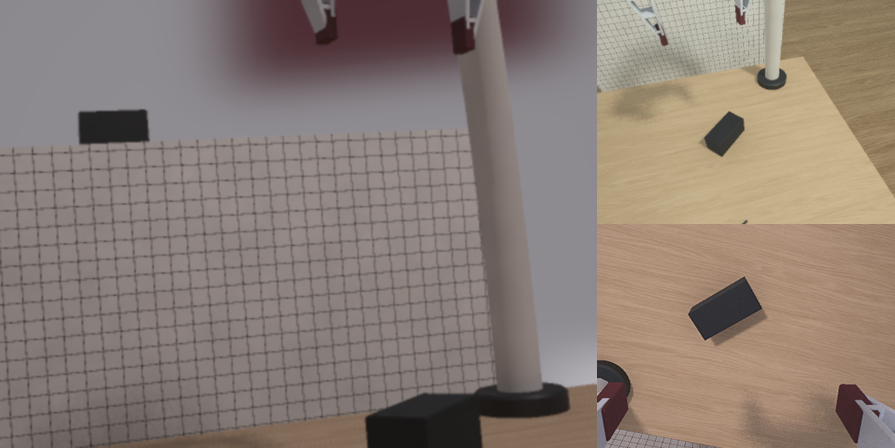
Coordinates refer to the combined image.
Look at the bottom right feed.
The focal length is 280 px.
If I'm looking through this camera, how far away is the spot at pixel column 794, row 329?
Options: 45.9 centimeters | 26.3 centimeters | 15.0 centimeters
45.9 centimeters
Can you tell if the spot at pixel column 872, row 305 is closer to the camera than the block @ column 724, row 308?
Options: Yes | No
No
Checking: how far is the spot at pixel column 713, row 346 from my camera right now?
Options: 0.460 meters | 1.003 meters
0.460 meters
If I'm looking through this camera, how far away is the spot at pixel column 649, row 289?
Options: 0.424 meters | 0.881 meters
0.424 meters
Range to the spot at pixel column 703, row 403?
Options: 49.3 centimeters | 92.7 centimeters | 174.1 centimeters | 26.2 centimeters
49.3 centimeters
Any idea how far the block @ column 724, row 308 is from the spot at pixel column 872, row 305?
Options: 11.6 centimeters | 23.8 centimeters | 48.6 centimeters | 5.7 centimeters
23.8 centimeters
